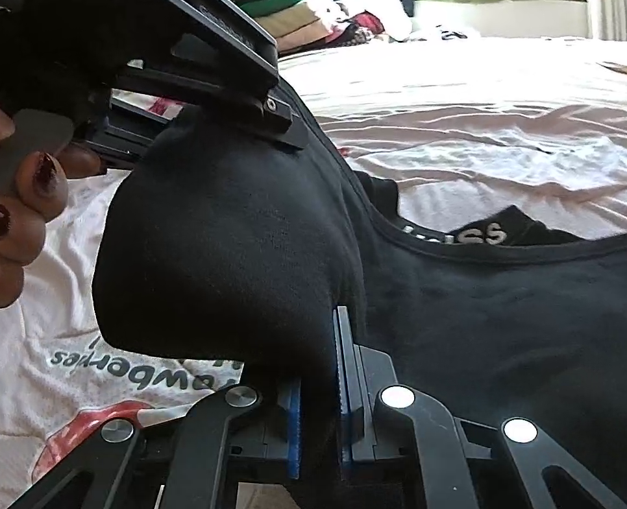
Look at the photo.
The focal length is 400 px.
Comparing how far pixel column 19, row 406 and pixel column 283, row 13 are from the camera, the nearer is pixel column 19, row 406.
Relative to the camera, pixel column 510, row 0 sits at a depth of 208.8 centimeters.
Between pixel column 355, row 59 and pixel column 187, row 432, the one lying at greater depth is pixel column 355, row 59.
Looking through the camera, pixel column 359, row 66 is about 114.0 centimeters away.
